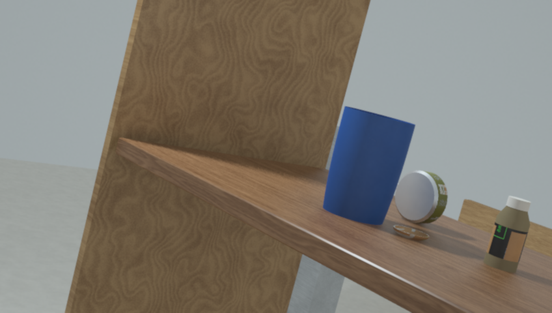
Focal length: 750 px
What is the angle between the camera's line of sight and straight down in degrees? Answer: 84°
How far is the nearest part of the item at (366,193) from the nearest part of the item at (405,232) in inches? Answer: 1 inch
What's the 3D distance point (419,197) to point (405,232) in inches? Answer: 6 inches
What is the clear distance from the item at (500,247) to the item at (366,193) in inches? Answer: 6 inches
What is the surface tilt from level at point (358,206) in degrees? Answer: 84°
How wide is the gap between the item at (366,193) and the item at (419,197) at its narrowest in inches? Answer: 3 inches
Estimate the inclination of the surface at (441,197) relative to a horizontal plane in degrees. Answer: 73°
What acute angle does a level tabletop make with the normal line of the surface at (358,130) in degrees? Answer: 1°
